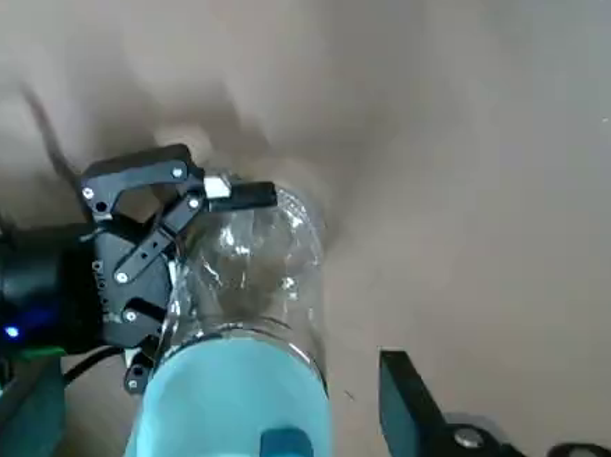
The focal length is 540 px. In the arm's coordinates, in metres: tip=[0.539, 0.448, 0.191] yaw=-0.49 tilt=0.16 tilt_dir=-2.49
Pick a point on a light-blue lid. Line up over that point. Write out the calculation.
Light-blue lid: pixel (226, 427)
Spot straight below the gripper: (257, 205)
Gap right in the picture ≈ 0.001 m
Gap up in the picture ≈ -0.014 m
Picture right, in the arm's axes = (cos(yaw), sin(yaw)) = (cos(-0.49), sin(-0.49)) = (0.882, -0.471)
Picture up, in the arm's axes = (-sin(yaw), cos(yaw)) = (0.471, 0.882)
Move = gap right · picture right + gap up · picture up = 0.001 · (0.882, -0.471) + (-0.014) · (0.471, 0.882) = (-0.006, -0.013) m
Goal = tip + move = (0.539, 0.448) + (-0.006, -0.013) = (0.533, 0.435) m
Distance to move = √((-0.006)² + (-0.013)²) = 0.014 m
Lined up before the move (within 0.02 m)? 0.014 < 0.02, so yes
